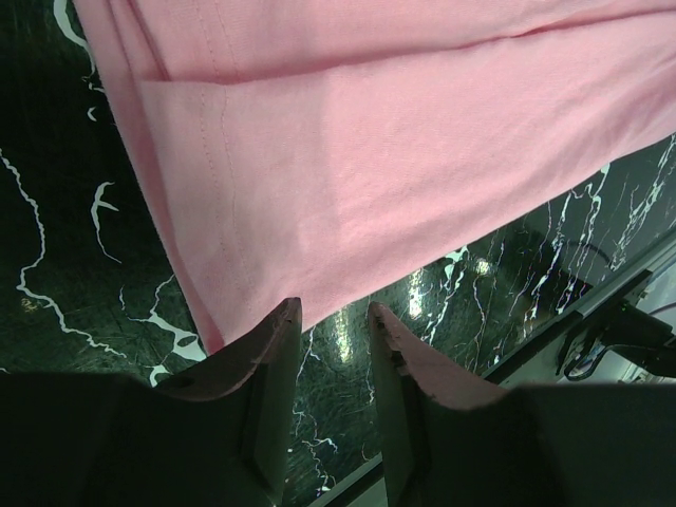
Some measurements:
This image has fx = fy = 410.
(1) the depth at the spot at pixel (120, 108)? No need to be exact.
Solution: That's 0.11 meters.
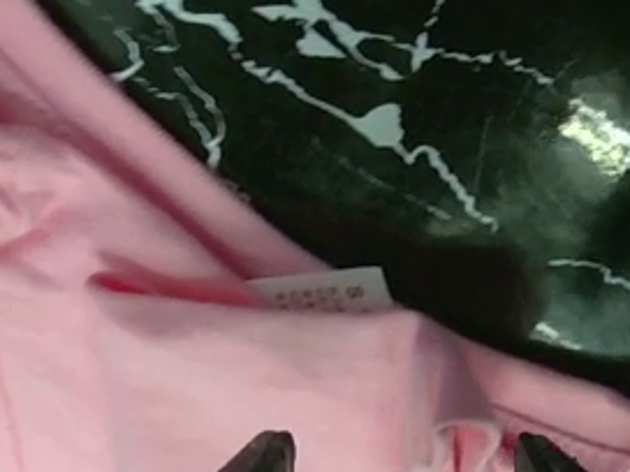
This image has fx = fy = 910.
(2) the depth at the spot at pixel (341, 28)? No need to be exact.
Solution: That's 0.14 meters.
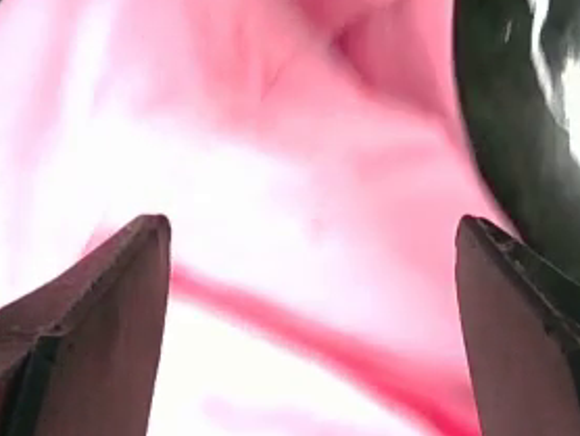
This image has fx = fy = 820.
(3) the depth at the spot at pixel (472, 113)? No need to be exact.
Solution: That's 0.20 meters.
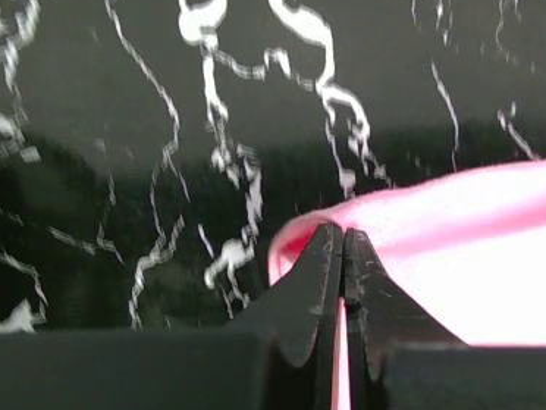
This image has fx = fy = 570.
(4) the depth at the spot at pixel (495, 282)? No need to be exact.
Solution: That's 0.22 meters.
